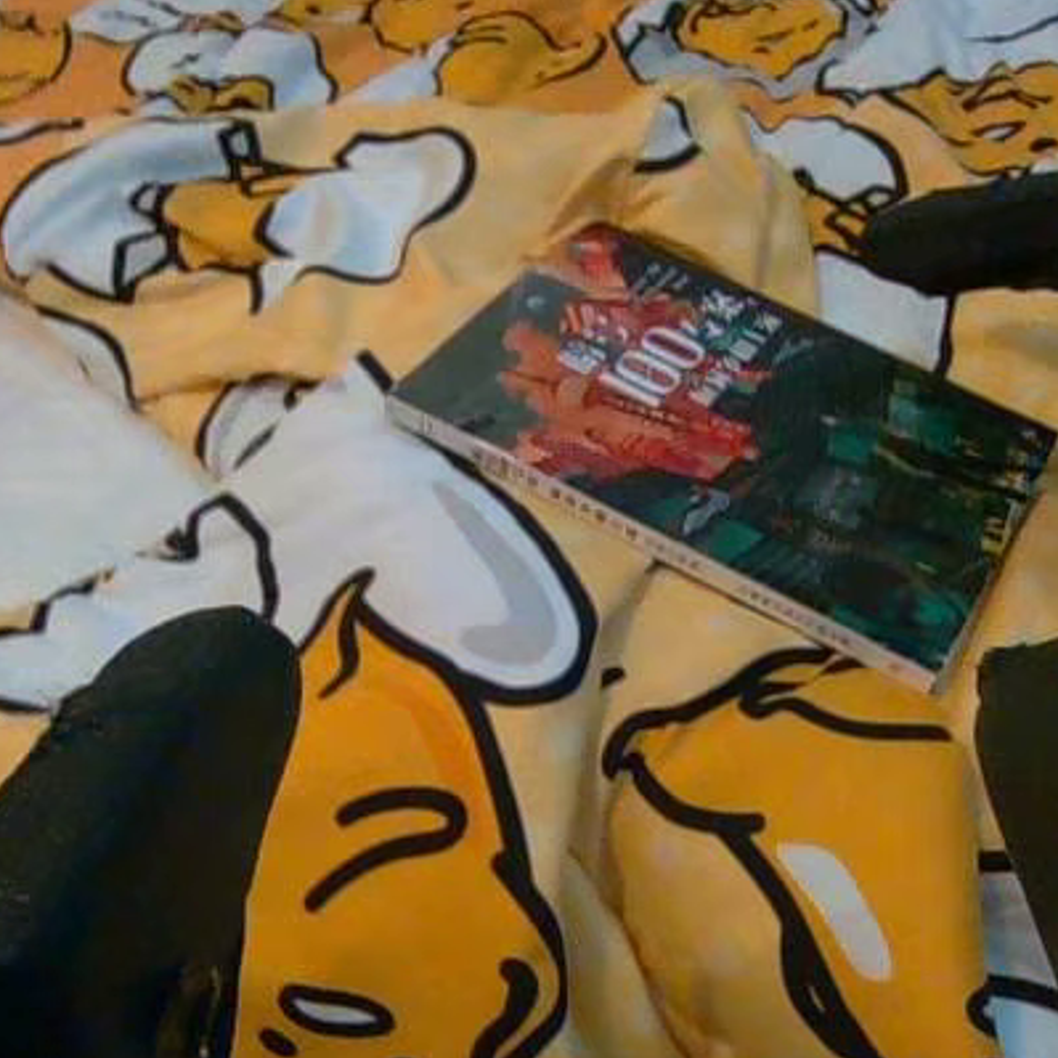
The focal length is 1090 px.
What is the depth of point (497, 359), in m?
0.381
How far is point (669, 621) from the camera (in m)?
0.322
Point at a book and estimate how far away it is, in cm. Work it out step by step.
Pixel: (722, 438)
Opposite edges: (474, 317), (1001, 565)
Size in pixels = sqrt((1001 - 474)^2 + (565 - 317)^2) = 582 px
Real size: about 19.9 cm
Depth = focal length * real size / size in pixels = 1090 * 19.9 / 582 = 37.3 cm
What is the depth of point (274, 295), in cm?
47.0
